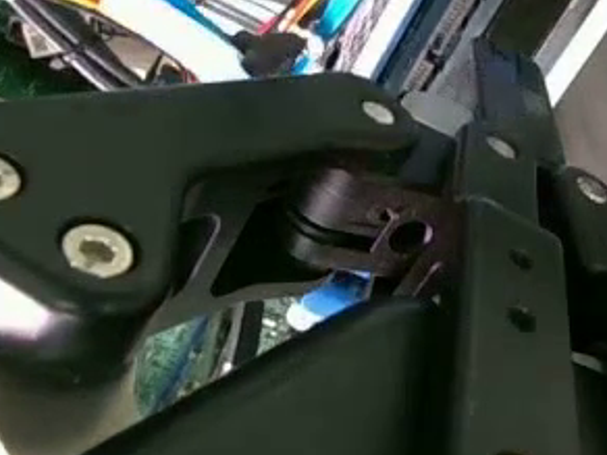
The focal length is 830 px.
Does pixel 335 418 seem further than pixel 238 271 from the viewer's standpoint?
No

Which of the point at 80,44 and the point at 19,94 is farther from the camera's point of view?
the point at 19,94

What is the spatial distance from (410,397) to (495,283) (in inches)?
0.61

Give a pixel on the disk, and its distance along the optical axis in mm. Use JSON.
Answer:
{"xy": [441, 9], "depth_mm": 174}

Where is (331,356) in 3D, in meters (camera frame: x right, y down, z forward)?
(0.003, 0.012, 0.080)

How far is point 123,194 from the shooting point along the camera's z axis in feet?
0.27

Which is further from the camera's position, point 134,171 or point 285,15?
point 285,15

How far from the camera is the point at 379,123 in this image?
113 mm

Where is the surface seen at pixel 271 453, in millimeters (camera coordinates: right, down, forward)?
(-2, 18, 69)

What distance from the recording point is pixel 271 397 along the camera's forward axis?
0.242 feet

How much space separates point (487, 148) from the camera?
0.395ft

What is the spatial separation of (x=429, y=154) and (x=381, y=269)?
0.02 meters

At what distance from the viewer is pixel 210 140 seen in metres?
0.09

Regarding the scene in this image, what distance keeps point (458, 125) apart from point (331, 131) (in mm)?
29

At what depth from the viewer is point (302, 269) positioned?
11.3 cm

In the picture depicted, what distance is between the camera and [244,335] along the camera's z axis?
0.35 m

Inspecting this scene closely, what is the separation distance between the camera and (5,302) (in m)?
0.07

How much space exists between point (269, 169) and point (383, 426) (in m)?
0.04
